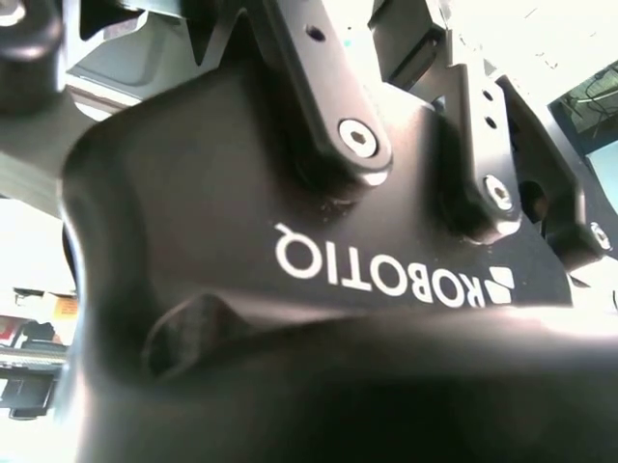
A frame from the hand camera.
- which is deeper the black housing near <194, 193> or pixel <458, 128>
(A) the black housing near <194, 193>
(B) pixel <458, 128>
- (B)
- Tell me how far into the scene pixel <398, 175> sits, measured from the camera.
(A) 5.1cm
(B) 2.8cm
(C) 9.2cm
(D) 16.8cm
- (C)
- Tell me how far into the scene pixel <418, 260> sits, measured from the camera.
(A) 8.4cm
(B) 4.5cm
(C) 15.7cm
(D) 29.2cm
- (A)
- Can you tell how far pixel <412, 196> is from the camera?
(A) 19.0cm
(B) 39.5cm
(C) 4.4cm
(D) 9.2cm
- (D)
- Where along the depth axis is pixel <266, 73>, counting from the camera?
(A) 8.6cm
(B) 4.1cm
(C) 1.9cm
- (A)
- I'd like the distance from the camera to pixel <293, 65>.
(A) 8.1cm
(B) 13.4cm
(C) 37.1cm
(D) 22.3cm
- (A)
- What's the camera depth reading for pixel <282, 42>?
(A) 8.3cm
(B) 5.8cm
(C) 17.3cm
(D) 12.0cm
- (A)
